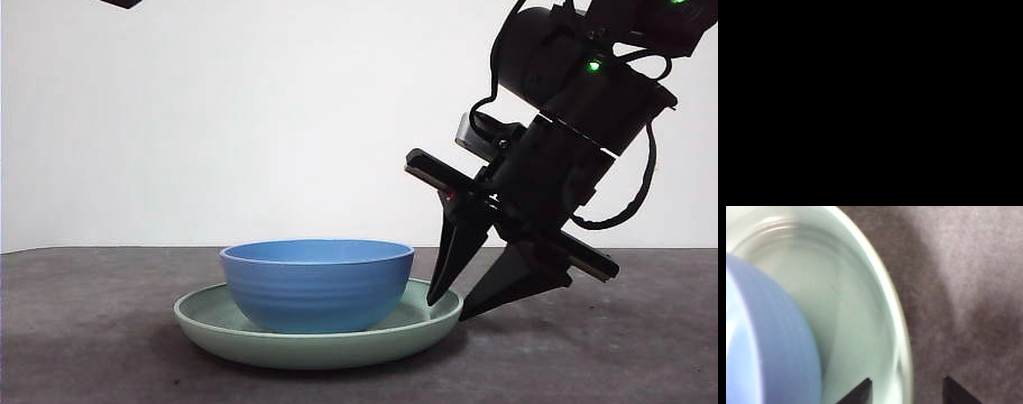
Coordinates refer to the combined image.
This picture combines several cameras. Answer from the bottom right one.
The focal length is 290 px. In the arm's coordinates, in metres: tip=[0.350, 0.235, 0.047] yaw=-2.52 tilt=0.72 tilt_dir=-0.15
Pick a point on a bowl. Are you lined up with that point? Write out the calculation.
Bowl: at (737, 357)
Where the gripper would land if lowered straight down: (908, 387)
Error right in the picture ~ -0.106 m
Error up in the picture ~ 0.010 m
Picture right, in the arm's axes = (cos(yaw), sin(yaw)) = (cos(-2.52), sin(-2.52)) = (-0.813, -0.582)
Picture up, in the arm's axes = (-sin(yaw), cos(yaw)) = (0.582, -0.813)
Move = error right * picture right + error up * picture up = -0.106 * (-0.813, -0.582) + 0.010 * (0.582, -0.813) = (0.092, 0.054) m
Goal = tip + move = (0.350, 0.235) + (0.092, 0.054) = (0.442, 0.289) m
Distance to move = sqrt(0.092**2 + 0.054**2) = 0.107 m
Lined up (within 0.02 m)? 0.107 >= 0.02, so no
